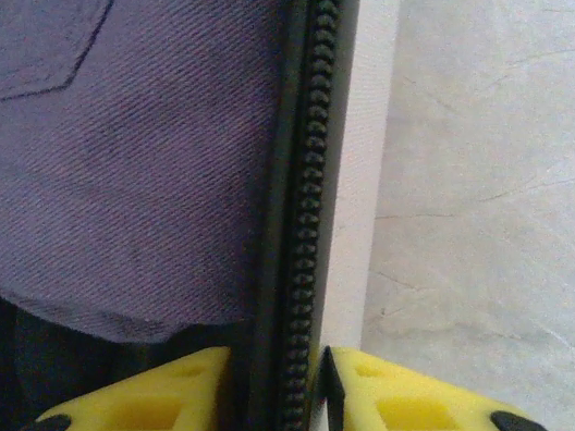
pixel of the coarse black zip	column 312, row 143
the surface at column 517, row 179 range from camera	5 inches
